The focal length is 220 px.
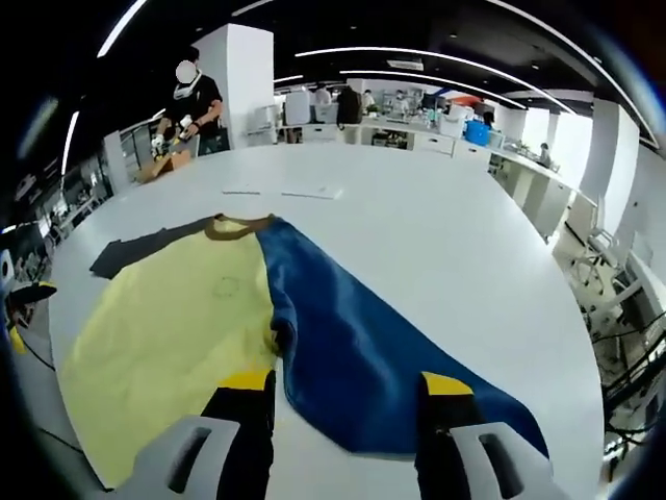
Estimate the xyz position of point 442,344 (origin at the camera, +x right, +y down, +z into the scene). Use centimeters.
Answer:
(8.8, 6.6, 17.1)

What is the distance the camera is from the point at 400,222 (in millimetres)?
334

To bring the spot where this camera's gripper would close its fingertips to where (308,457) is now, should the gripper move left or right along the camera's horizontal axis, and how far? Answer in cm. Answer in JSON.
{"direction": "left", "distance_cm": 3.3}

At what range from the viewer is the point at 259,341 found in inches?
6.46

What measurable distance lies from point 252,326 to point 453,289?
0.207 m

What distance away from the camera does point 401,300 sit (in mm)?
213

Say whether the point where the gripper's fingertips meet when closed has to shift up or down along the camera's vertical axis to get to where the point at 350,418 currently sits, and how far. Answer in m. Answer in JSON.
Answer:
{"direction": "down", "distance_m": 0.045}

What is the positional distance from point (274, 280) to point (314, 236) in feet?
0.378

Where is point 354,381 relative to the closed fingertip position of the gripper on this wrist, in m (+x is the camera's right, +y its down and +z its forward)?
(-0.002, 0.026, 0.018)

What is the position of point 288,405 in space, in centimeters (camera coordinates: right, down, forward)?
(-3.8, 9.7, 13.2)

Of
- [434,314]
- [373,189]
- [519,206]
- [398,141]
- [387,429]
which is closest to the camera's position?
[387,429]

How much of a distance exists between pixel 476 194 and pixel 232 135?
281.7 centimetres

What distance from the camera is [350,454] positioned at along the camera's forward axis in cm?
10.7

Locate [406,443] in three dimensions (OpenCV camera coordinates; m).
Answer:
(0.042, 0.115, 0.107)

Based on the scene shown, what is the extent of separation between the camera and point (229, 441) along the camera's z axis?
47 mm

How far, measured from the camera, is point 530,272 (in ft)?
0.784

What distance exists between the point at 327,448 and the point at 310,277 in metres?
0.156

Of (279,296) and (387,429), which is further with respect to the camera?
(279,296)

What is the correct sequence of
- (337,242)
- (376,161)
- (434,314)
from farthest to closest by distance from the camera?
(376,161) > (337,242) > (434,314)

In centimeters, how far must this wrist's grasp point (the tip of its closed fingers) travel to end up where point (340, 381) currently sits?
3.4

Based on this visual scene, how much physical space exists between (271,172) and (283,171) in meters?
0.037

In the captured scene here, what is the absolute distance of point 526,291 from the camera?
8.30 inches

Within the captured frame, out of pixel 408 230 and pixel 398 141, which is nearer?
pixel 408 230

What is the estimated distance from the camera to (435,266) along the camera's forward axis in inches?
9.87

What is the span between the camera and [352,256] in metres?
0.270

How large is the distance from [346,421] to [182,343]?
160 millimetres

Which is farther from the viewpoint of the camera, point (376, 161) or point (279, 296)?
point (376, 161)
